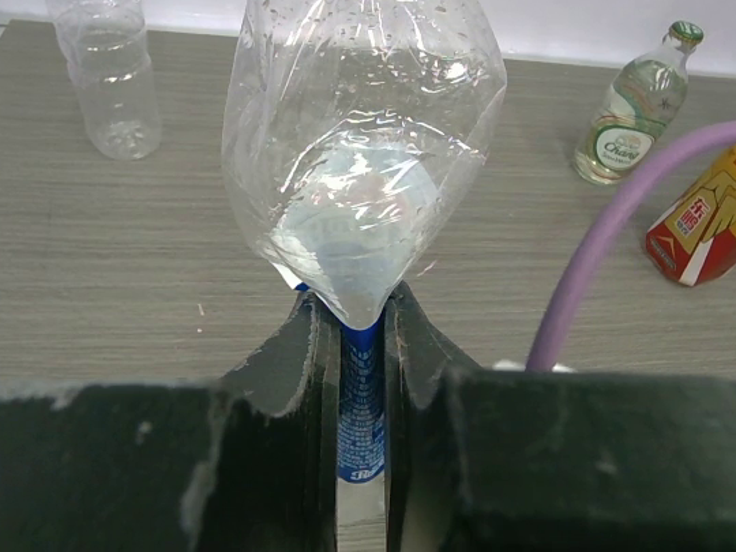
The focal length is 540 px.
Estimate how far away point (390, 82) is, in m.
0.102
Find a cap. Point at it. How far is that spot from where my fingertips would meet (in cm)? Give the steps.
Where the fingertips would meet: at (361, 293), depth ≈ 14.9 cm
Cap: at (688, 33), depth ≈ 43.9 cm
Ahead = object depth − fingertip depth = 43.9 − 14.9 = 29.0 cm
Right of the fingertips ≈ 26.5 cm
Down from the fingertips ≈ -18.0 cm
Distance = √(ahead² + right² + down²) = √(29.0² + 26.5² + (-18.0)²) = 43.2 cm
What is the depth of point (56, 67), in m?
0.544
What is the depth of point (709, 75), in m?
0.741
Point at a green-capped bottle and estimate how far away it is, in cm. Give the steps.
Pixel: (646, 96)
Edge pixels: (590, 180), (693, 25)
Span in pixels = √((693 − 590)² + (180 − 25)²) = 186 px
Actual span ≈ 16.6 cm
Depth = focal length × actual span ÷ span in pixels = 540 × 16.6 ÷ 186 = 48.2 cm
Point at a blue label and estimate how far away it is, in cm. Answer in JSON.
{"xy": [361, 387], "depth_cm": 12.0}
